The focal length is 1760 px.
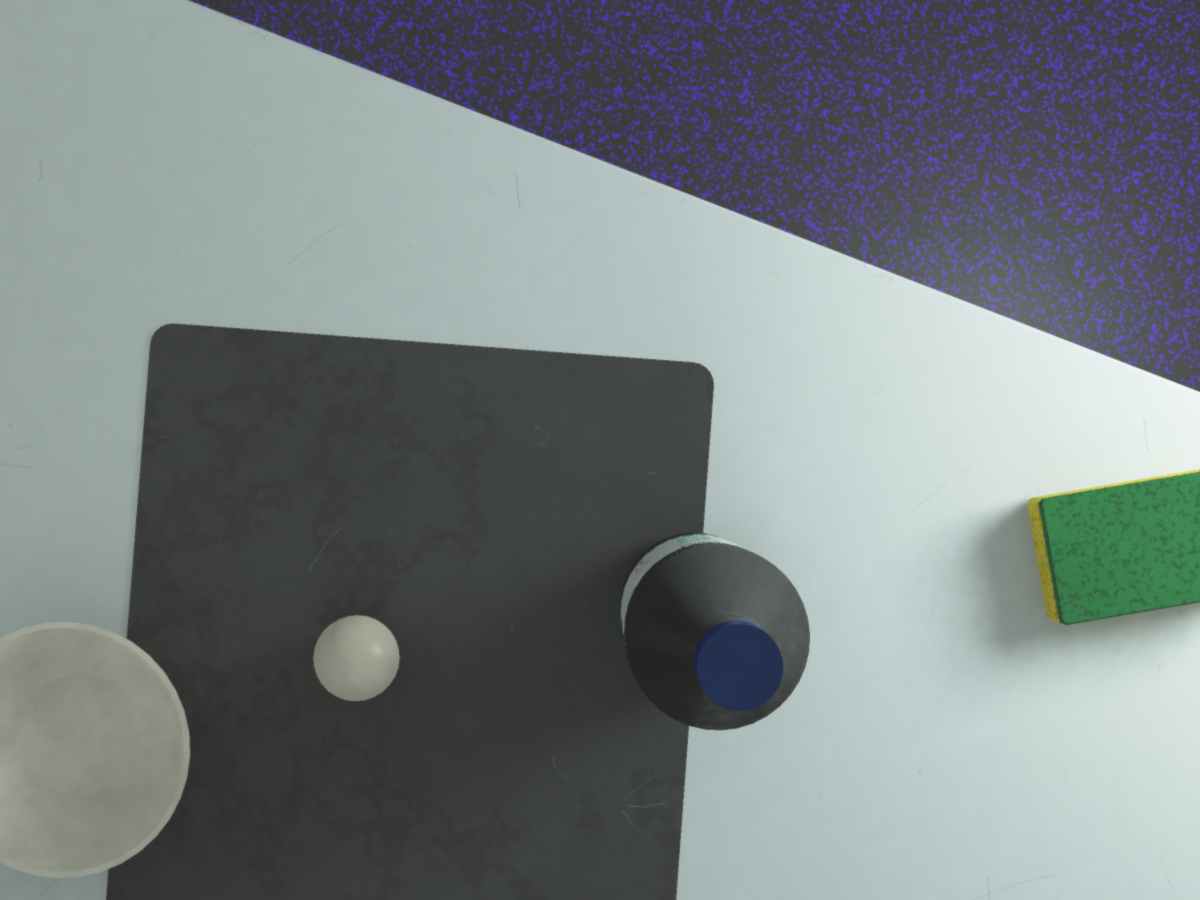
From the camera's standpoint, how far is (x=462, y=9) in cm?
168.0

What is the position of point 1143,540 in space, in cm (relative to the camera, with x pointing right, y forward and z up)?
(27.2, 88.1, -4.5)

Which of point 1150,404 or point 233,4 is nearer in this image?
point 1150,404

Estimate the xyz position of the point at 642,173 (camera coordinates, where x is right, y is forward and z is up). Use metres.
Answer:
(0.040, 1.678, 0.263)

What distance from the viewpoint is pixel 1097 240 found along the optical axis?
167.6 cm

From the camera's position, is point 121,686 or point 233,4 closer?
point 121,686

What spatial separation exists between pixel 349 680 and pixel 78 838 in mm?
165

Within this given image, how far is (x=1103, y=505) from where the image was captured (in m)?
0.882

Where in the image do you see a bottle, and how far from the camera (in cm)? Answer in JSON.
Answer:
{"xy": [713, 631], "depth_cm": 61.4}

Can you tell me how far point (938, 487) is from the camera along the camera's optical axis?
2.993 ft

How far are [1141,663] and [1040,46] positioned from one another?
36.43 inches

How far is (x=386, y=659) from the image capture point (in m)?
0.875

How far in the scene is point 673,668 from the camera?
68.6 centimetres

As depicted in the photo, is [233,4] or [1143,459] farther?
[233,4]

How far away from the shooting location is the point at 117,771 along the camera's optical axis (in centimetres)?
90.5

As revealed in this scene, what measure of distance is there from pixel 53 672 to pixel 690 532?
334mm

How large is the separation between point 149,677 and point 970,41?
110.3 centimetres

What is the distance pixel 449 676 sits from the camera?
91.0 cm
